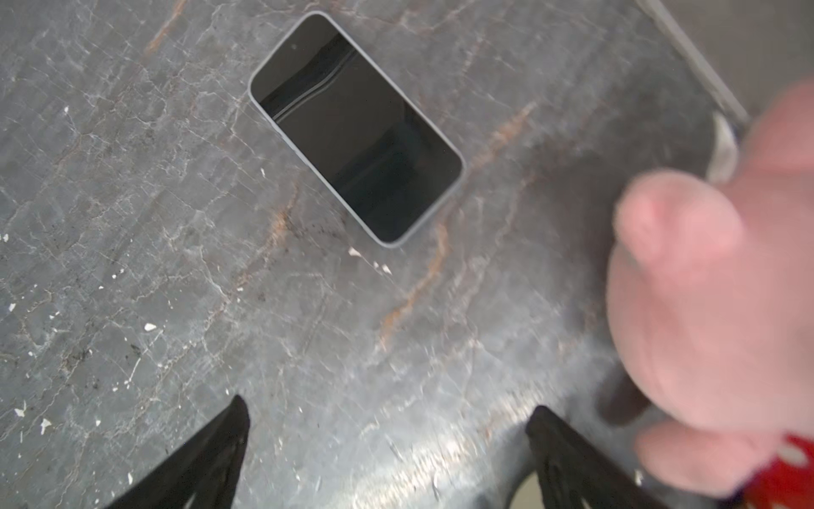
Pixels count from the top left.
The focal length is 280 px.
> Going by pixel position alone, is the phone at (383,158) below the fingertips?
no
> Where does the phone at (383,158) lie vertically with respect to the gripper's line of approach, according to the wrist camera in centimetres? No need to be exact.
up: 6 cm
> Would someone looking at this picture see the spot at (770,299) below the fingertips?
no
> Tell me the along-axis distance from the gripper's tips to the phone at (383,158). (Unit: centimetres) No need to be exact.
13 cm
